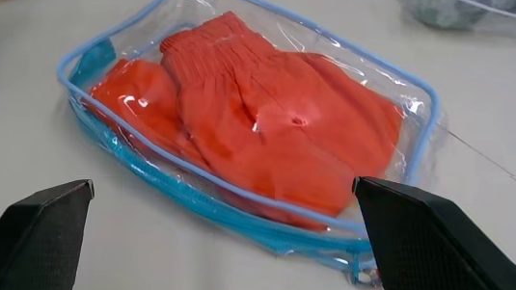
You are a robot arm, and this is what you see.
camera-to-orange cloth @ (276, 121) distance (mm) = 263
the orange cloth @ (276, 121) length (mm) = 177
